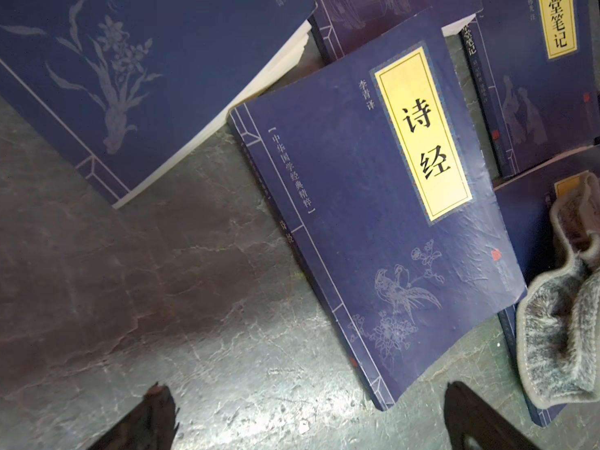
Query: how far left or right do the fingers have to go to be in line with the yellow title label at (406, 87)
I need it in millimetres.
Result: 59 millimetres to the right
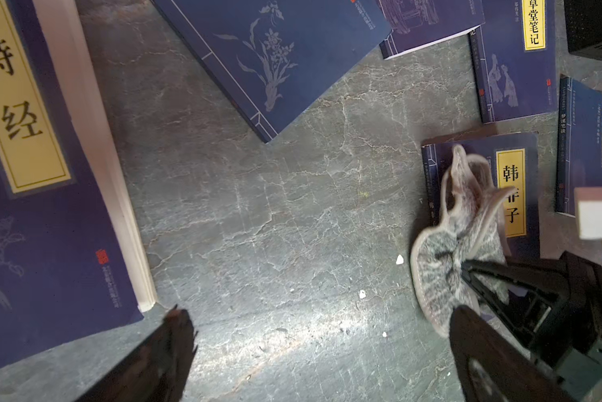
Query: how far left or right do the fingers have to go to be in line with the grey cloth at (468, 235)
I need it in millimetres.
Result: 133 millimetres to the right
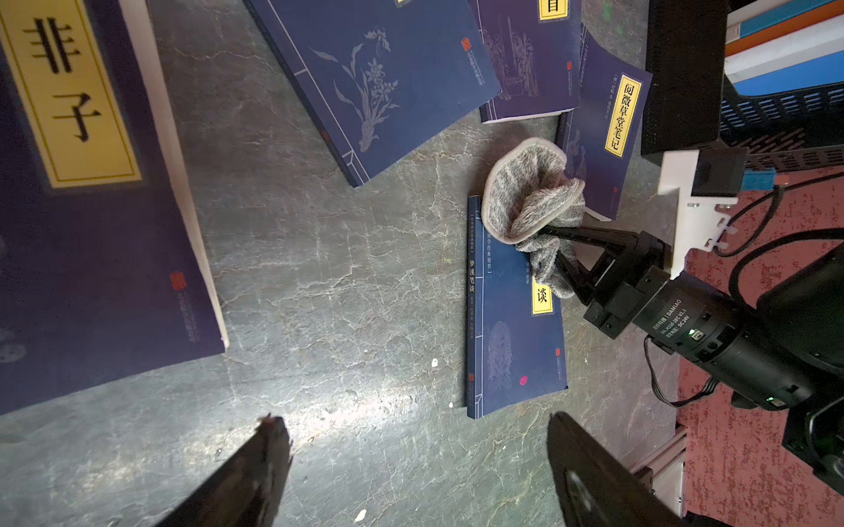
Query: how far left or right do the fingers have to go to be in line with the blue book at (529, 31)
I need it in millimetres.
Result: 107 millimetres to the right
